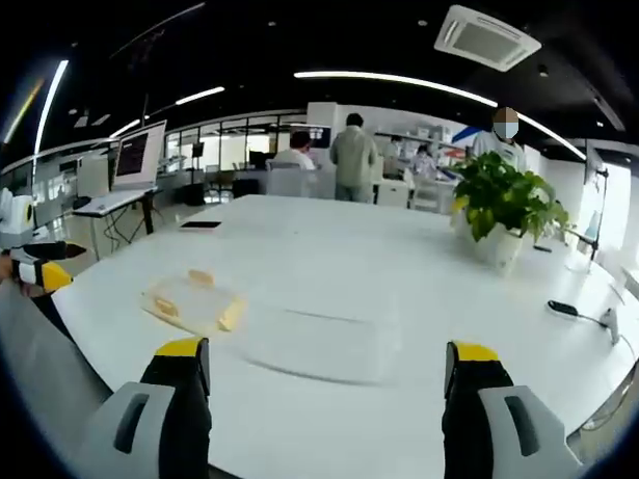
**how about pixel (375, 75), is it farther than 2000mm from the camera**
Yes.

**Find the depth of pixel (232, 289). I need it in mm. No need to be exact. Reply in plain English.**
About 357mm from the camera.

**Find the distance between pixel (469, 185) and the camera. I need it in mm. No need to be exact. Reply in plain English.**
It's roughly 516mm from the lens.

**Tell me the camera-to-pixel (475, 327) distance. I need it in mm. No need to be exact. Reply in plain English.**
I'd say 274mm.

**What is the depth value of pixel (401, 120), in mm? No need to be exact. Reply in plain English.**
The depth is 5094mm.

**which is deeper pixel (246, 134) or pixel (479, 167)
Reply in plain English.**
The farther one is pixel (246, 134).

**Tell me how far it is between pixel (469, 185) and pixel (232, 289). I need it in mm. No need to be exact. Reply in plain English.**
About 652mm, straight-line.

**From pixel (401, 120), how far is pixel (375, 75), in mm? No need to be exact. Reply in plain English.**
Straight line: 1942mm.

